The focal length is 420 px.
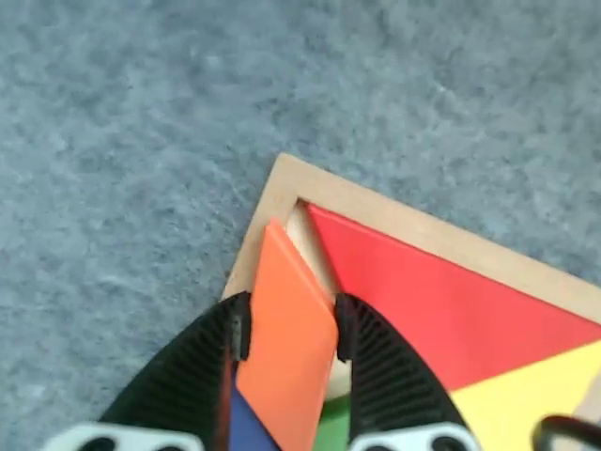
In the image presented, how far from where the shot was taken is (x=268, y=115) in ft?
0.401

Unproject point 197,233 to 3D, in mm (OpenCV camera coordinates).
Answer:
(-35, 2, 129)

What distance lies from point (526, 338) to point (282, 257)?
75 mm

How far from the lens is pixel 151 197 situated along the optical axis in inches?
5.01

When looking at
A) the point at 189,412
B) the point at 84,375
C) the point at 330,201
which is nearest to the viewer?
the point at 189,412

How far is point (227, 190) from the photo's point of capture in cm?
12.6

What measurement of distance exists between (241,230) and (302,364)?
0.043m

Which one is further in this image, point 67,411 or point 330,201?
point 67,411

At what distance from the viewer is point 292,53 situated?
0.119m

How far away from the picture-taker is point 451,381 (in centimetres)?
12.7

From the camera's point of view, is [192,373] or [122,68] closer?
[192,373]

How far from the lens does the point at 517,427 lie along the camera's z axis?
0.130 m

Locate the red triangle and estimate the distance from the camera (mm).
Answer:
(440, 290), 122 mm

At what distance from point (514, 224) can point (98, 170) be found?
0.410 feet

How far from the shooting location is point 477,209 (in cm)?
12.7

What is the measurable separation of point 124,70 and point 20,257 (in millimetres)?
67

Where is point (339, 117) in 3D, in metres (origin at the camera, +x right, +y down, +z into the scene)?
(0.008, -0.031, 0.122)

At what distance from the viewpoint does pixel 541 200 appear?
0.126m

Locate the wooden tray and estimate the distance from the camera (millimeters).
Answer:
[423, 225], 118 millimeters
